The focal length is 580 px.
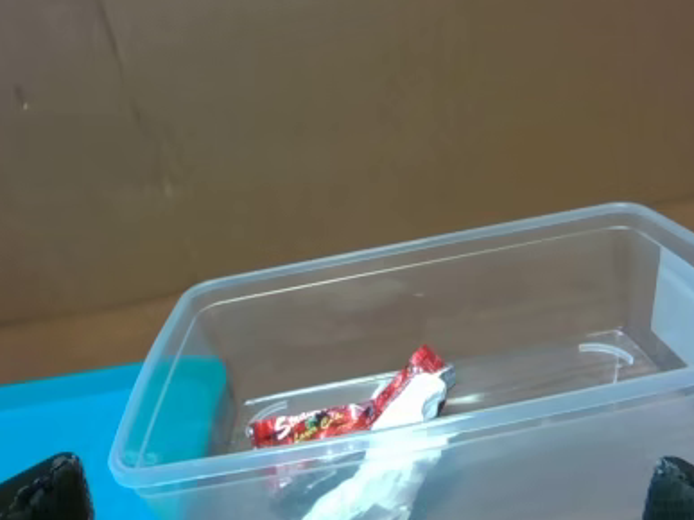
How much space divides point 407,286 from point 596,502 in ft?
0.607

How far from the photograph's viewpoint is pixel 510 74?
1.826ft

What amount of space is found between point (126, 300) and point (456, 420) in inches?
19.79

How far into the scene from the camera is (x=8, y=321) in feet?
2.141

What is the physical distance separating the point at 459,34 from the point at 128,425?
0.446 m

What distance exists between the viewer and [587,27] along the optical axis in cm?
54.2

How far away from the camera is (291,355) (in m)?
0.418

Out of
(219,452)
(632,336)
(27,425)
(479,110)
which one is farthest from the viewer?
(479,110)

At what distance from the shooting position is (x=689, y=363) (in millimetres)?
335

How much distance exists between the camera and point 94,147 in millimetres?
575

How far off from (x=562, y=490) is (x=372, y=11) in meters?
0.436

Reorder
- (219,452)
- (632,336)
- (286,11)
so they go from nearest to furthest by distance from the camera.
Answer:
(219,452), (632,336), (286,11)

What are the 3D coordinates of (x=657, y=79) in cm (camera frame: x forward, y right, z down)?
(56.3, 30.5, -17.7)

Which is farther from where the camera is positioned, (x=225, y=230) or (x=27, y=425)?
(x=225, y=230)

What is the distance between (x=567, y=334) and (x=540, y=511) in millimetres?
184

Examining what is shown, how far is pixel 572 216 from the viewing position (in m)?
0.390

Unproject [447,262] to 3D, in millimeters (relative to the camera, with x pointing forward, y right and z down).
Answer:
(397, 69, 2)

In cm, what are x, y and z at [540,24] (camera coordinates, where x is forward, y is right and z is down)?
(53.9, 18.1, -21.9)

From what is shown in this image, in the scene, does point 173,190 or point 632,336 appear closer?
point 632,336

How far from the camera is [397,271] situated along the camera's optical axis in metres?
0.397

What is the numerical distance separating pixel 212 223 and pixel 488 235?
32.2 cm

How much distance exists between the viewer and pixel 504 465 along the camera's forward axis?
9.60 inches

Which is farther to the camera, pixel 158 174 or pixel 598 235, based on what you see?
pixel 158 174
